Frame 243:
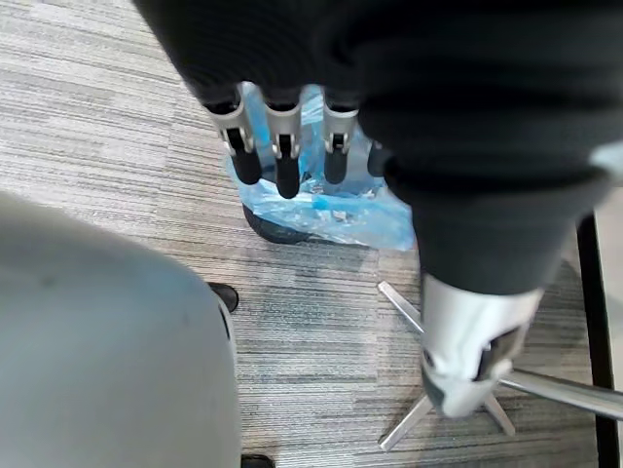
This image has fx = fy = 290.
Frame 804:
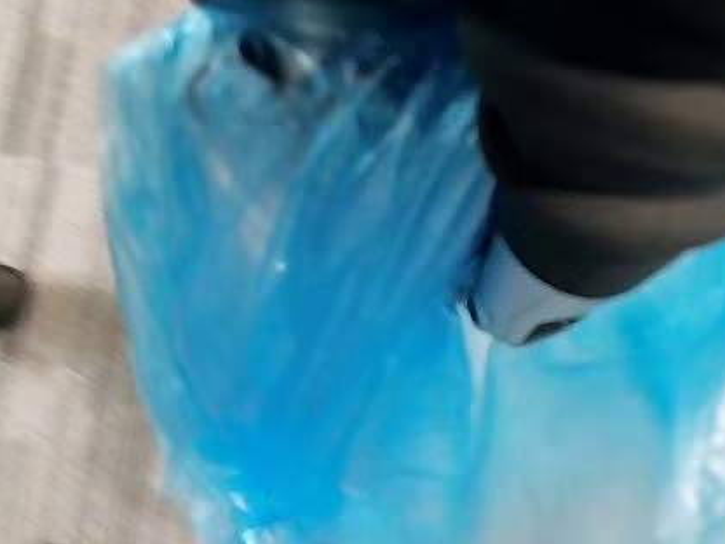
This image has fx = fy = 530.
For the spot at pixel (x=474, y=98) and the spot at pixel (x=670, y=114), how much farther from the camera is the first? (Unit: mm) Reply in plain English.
The gap is 30 mm.

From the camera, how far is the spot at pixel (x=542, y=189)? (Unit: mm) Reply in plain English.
Its depth is about 61 mm.

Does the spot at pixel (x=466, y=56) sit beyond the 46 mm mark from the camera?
yes

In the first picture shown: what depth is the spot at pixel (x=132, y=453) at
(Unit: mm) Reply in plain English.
Maybe 88 mm.

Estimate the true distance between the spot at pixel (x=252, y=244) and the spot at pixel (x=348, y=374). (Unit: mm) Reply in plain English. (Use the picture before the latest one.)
roughly 324 mm

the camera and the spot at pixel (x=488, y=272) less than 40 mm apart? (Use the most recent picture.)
no

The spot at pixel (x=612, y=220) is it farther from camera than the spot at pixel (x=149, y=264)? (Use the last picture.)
no

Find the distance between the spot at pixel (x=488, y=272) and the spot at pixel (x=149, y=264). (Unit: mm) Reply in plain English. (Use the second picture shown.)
~67 mm

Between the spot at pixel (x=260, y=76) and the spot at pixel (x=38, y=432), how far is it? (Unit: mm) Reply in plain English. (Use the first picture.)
Roughly 98 mm in a straight line.

